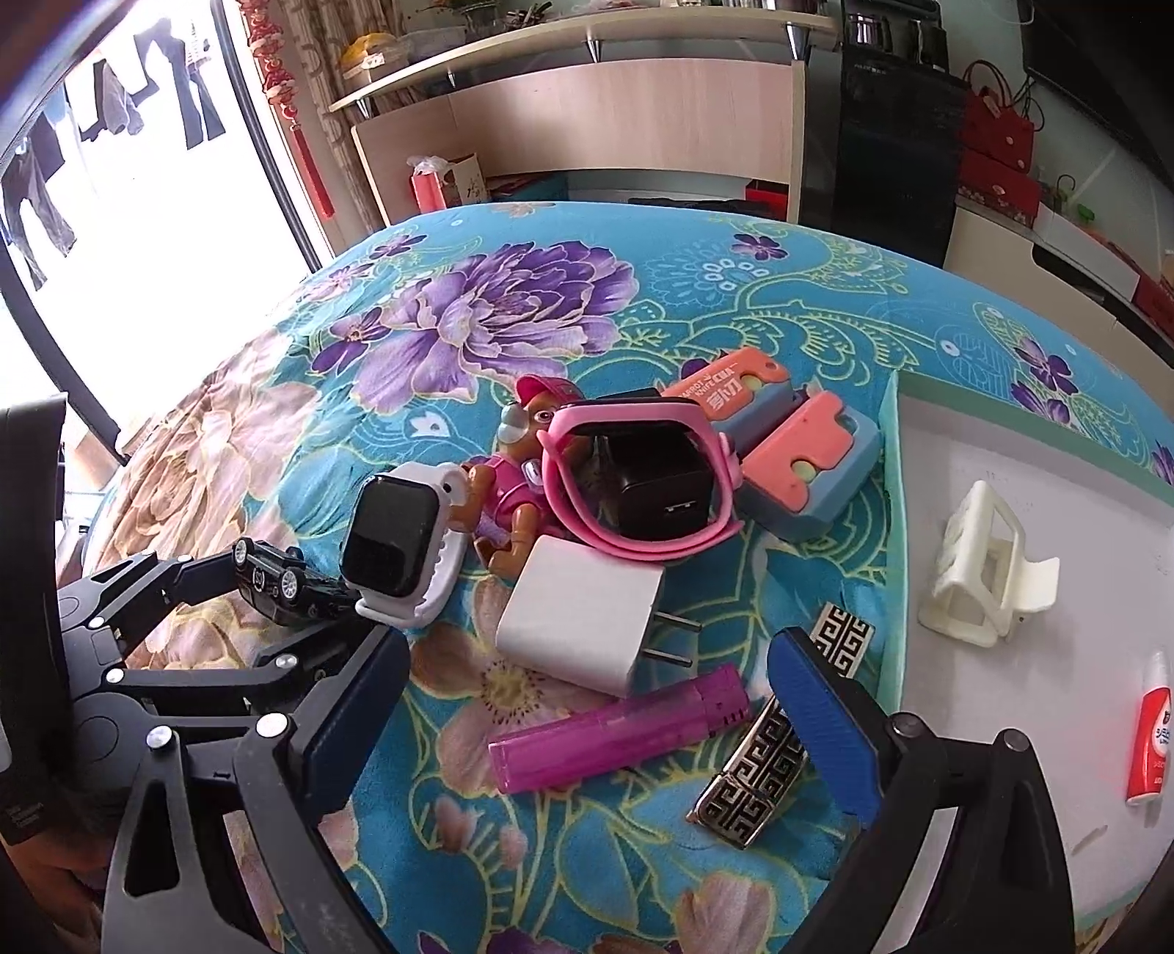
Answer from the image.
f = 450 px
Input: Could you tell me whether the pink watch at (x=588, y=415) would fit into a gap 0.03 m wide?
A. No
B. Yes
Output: A. No
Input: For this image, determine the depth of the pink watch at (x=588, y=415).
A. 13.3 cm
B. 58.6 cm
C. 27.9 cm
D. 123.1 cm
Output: A. 13.3 cm
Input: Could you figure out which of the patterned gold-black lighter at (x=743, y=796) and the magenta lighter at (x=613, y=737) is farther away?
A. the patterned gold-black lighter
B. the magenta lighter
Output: B. the magenta lighter
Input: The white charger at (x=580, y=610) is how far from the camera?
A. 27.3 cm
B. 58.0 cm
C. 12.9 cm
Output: C. 12.9 cm
